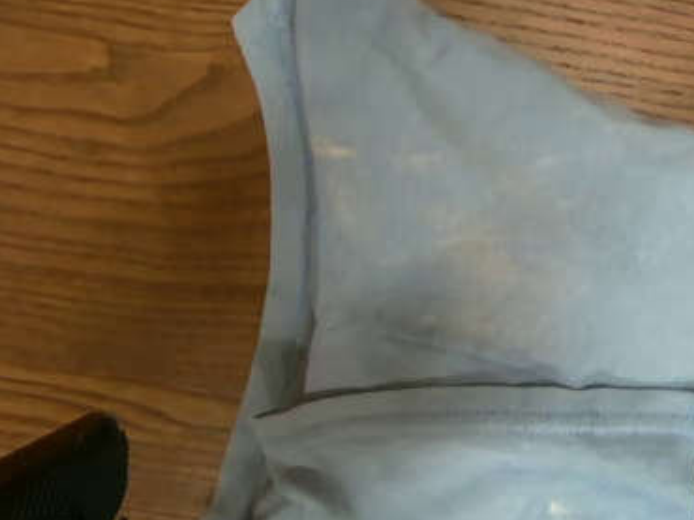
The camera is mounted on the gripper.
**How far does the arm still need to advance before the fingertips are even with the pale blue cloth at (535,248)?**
approx. 12.1 cm

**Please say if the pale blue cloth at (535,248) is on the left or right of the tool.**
right

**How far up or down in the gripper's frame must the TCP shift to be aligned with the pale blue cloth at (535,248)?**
2.7 cm down

